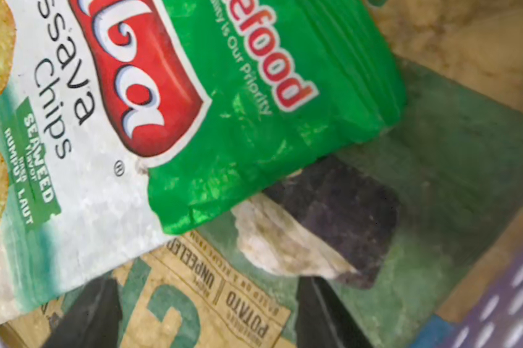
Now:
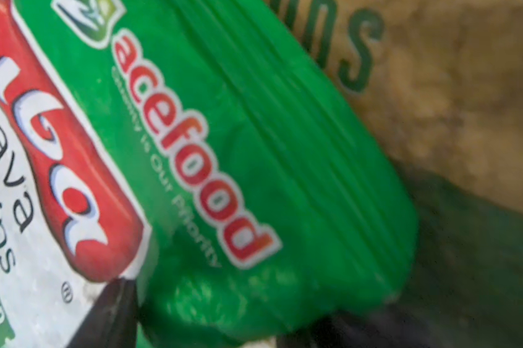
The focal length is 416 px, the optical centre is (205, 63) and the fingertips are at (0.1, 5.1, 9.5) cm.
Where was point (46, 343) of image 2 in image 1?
[92, 213]
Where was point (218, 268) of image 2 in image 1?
[268, 115]
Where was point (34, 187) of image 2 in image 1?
[97, 87]
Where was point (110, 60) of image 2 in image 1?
out of view
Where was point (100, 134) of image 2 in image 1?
[178, 32]
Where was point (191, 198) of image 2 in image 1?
[256, 66]
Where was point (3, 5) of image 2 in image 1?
out of view
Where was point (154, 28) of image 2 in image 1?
out of view
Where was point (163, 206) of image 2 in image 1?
[231, 74]
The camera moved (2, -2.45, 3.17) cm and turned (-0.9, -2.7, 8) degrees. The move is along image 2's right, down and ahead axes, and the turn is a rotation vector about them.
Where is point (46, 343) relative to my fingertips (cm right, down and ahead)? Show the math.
Match in image 1: (92, 213)
Lens distortion: small
Corrected for the turn = (92, 213) rotated by (0.9, 2.7, -8) degrees = (134, 217)
Shift in y = 217 - 343 = -126 px
Pixels from centre = 217 - 63 = 154 px
Depth = (focal length × move down - pixels from centre × move ahead) / shift = (416 × (-2.45) - 154 × 3.17) / (-126) = (-1019.2 - 488.18) / (-126) = -1507.38 / (-126) = 12.0 cm
Right of the camera ≈ -4.6 cm
Down from the camera ≈ 7.6 cm
Offset = (right, down, depth) - fingertips = (-4.6, 7.6, 12.0) - (0.1, 5.1, 9.5) = (-4.7, 2.5, 2.5) cm
Would closing now pinch that exact spot? no
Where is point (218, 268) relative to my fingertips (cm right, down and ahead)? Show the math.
Match in image 1: (268, 115)
Lens distortion: small
Corrected for the turn = (268, 115) rotated by (0.9, 2.7, -8) degrees = (294, 98)
Shift in y = 98 - 268 = -170 px
Pixels from centre = 98 - 63 = 35 px
Depth = (focal length × move down - pixels from centre × move ahead) / shift = (416 × (-2.45) - 35 × 3.17) / (-170) = (-1019.2 - 110.95) / (-170) = -1130.15 / (-170) = 6.6 cm
Right of the camera ≈ 0.2 cm
Down from the camera ≈ 3.1 cm
Offset = (right, down, depth) - fingertips = (0.2, 3.1, 6.6) - (0.1, 5.1, 9.5) = (0.1, -2.0, -2.9) cm
Would closing now pinch that exact spot? no
